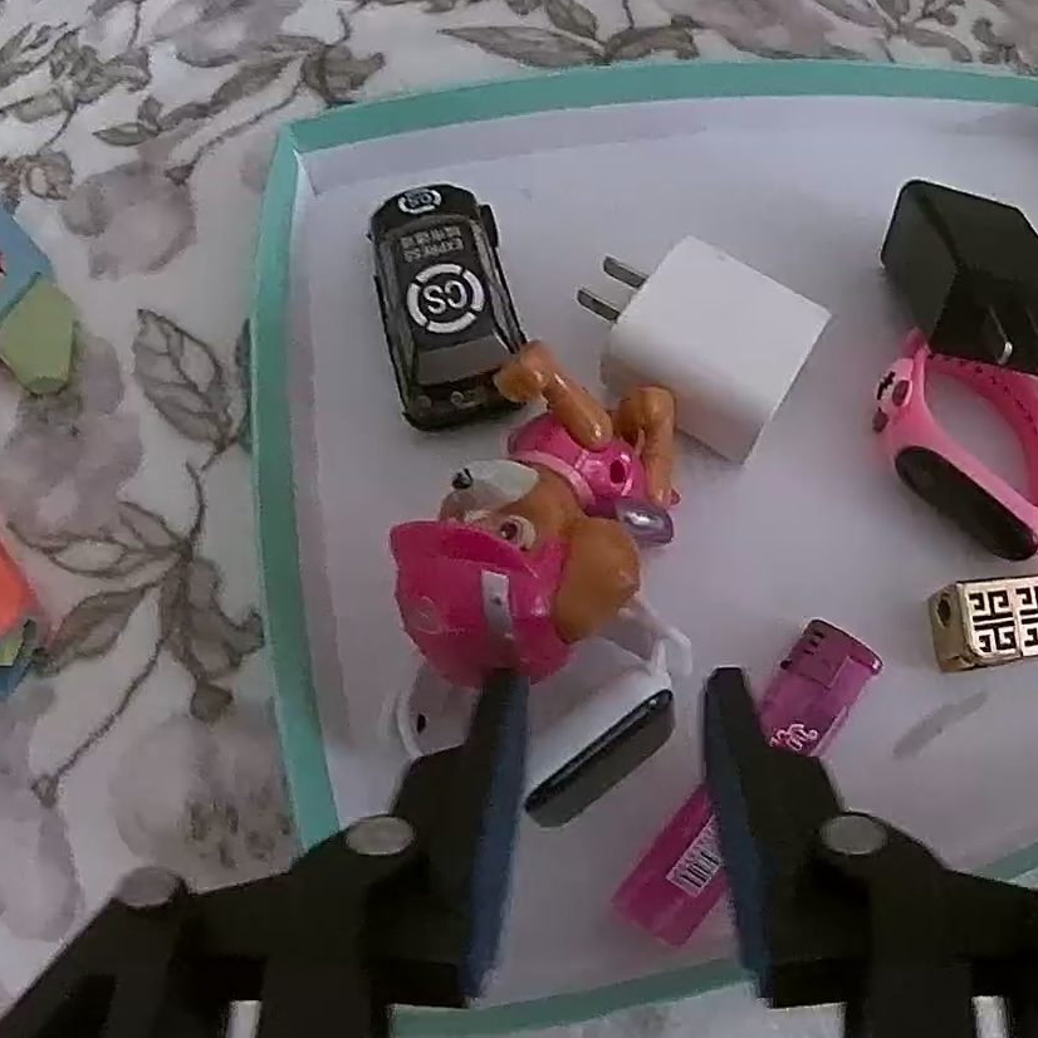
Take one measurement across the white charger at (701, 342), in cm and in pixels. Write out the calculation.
Real span ~ 4.3 cm
Edge pixels: (626, 300), (788, 391)
Span in pixels = sqrt((788 - 626)**2 + (391 - 300)**2) = 186 px
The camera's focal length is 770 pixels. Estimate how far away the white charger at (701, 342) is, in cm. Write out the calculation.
Depth = focal length * real span / span in pixels = 770 * 4.3 / 186 = 17.8 cm
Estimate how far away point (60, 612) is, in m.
0.17
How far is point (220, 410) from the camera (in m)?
0.19
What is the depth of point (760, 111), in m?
0.23
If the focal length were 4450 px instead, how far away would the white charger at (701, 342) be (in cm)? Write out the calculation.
Depth = focal length * real span / span in pixels = 4450 * 4.3 / 186 = 102.9 cm
